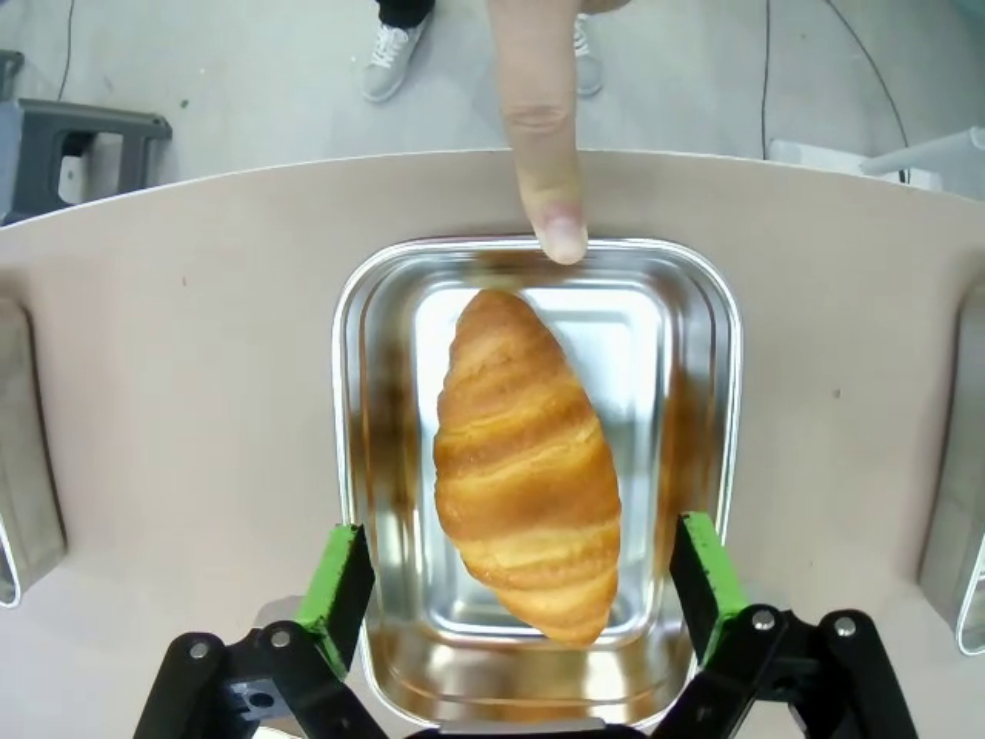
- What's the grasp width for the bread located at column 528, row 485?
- About 6.3 centimeters across.
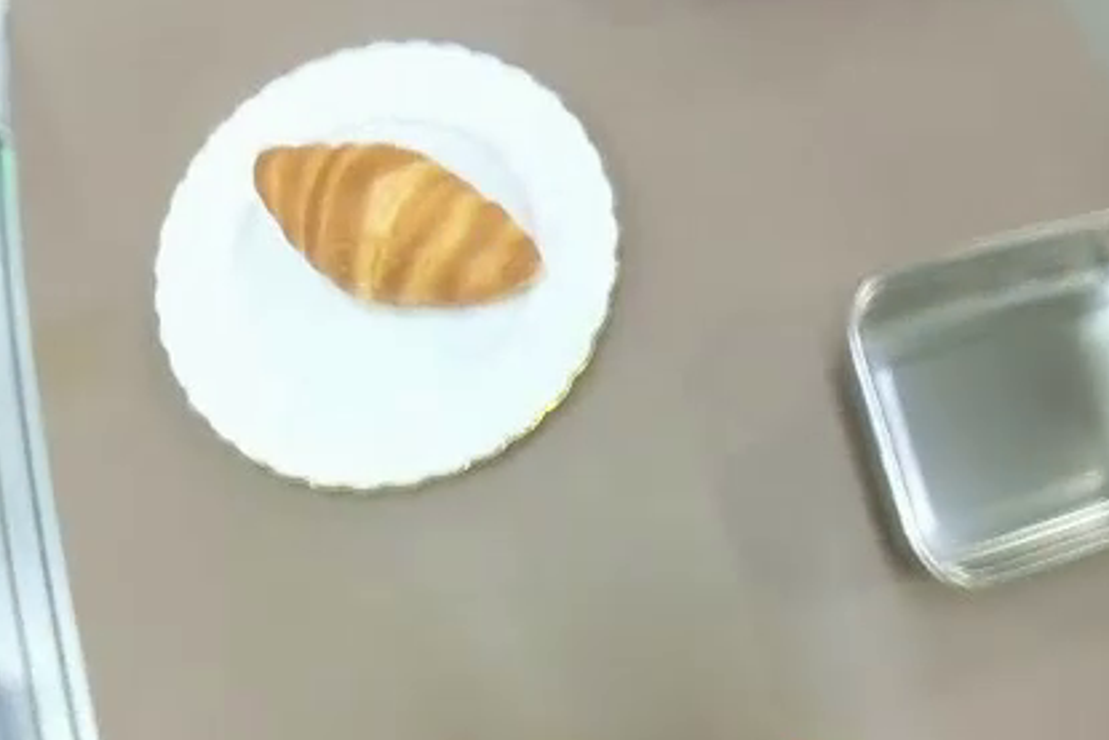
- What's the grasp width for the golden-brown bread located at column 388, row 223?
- About 7.0 centimeters across.
